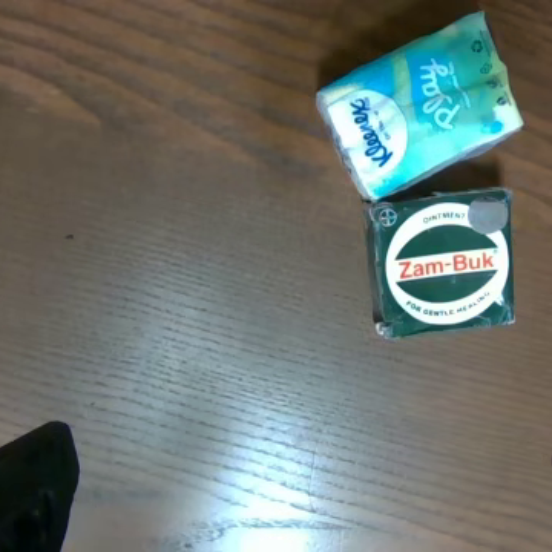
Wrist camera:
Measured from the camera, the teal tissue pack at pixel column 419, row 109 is 20.2 centimeters away.
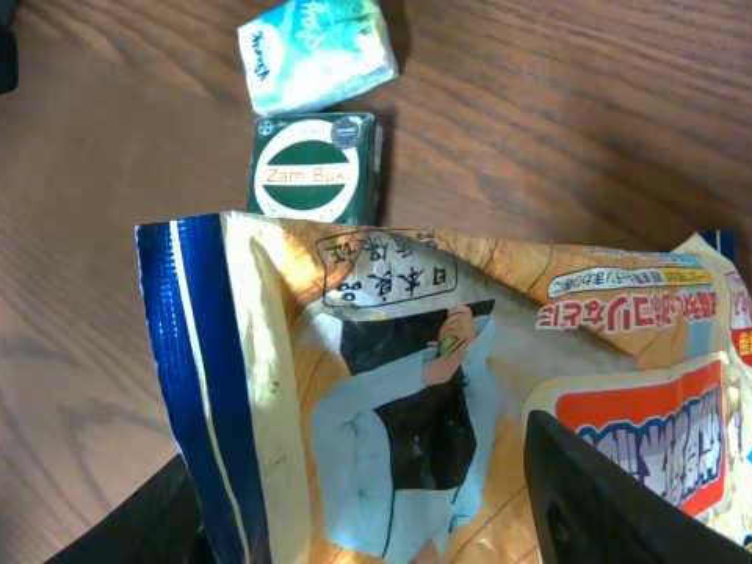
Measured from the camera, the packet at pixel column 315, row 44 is 24.4 centimeters away.
